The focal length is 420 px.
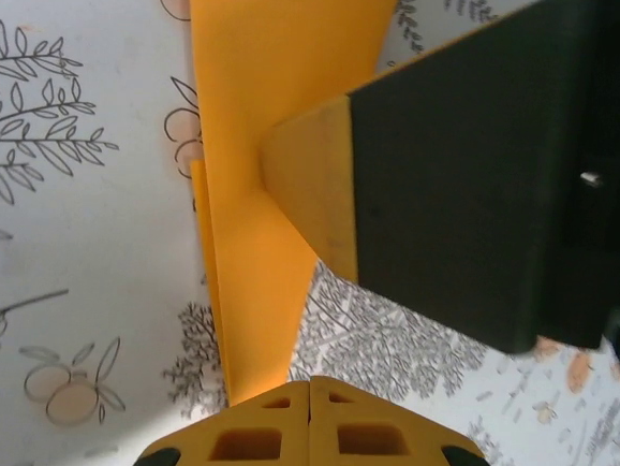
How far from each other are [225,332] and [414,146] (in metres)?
0.07

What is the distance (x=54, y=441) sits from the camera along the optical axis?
9.0 centimetres

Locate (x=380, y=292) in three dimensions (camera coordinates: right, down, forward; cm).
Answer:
(1.3, 1.1, 8.2)

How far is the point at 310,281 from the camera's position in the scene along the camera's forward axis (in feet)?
0.39

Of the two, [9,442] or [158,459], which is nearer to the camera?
[158,459]

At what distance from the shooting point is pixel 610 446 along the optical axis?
0.22 m

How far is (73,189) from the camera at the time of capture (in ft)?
0.29

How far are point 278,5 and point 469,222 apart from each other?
0.238ft

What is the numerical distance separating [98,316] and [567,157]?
9.5 cm

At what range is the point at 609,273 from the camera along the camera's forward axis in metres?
0.07

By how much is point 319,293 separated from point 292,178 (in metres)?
0.04

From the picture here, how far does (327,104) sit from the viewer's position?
0.07m

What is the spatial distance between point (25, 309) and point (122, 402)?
3.0 centimetres

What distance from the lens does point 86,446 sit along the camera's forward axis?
0.09m

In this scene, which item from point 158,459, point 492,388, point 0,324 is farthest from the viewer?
point 492,388

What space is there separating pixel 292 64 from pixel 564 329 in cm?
8.4

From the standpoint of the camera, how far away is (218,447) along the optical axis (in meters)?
0.07

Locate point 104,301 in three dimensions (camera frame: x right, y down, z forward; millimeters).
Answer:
(-46, 15, 93)

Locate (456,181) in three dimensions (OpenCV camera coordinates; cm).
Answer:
(2.3, -0.8, 6.7)

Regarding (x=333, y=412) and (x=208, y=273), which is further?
(x=208, y=273)

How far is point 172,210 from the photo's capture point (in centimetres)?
9.9

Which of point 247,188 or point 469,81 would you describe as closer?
point 469,81

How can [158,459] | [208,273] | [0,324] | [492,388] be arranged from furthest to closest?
[492,388], [208,273], [0,324], [158,459]
